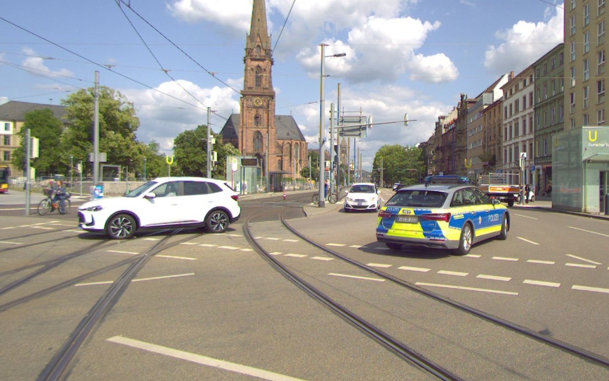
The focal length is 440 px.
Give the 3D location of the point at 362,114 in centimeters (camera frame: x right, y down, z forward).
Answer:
(427, -535, 3204)

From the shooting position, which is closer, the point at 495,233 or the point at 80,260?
the point at 80,260

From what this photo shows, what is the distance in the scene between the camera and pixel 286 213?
19874 millimetres

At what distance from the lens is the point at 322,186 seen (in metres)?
31.2

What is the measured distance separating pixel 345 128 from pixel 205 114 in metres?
12.1

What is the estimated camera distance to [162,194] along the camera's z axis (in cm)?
1275

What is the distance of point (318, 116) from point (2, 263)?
60.8 ft

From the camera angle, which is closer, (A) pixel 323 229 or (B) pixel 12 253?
(B) pixel 12 253

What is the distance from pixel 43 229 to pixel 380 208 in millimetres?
11201

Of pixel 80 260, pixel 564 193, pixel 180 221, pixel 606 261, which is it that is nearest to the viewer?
pixel 606 261

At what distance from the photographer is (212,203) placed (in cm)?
1359

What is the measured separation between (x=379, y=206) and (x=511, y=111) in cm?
6396

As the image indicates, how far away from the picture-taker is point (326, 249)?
9.98 metres

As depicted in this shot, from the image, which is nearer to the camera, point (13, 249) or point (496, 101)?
point (13, 249)

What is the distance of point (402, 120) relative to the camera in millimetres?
31653

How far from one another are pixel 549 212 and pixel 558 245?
10.8 metres

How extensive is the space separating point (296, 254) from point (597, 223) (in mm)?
11689

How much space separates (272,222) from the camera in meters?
16.1

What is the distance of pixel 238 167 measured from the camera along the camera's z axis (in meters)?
45.6

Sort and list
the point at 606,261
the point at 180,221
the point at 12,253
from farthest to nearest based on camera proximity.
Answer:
the point at 180,221, the point at 12,253, the point at 606,261

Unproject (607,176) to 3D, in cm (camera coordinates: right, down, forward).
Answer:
(1560, -69, 2124)

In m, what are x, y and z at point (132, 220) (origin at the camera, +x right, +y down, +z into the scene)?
(-4.60, 0.76, 12.47)

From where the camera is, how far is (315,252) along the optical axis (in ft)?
30.6
